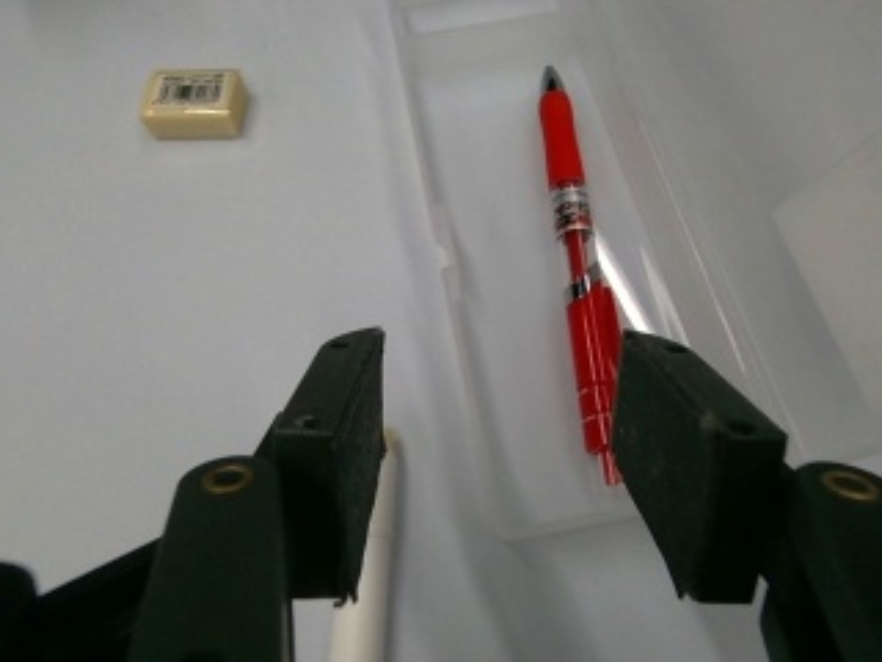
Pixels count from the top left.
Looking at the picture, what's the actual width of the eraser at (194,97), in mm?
24 millimeters
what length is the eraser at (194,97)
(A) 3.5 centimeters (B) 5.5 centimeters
(A)
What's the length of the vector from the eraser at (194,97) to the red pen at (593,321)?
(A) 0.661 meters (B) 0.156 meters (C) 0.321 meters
(B)
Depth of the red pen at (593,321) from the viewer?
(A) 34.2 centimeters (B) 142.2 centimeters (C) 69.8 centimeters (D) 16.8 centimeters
(D)
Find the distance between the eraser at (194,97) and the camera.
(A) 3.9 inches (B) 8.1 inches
(B)
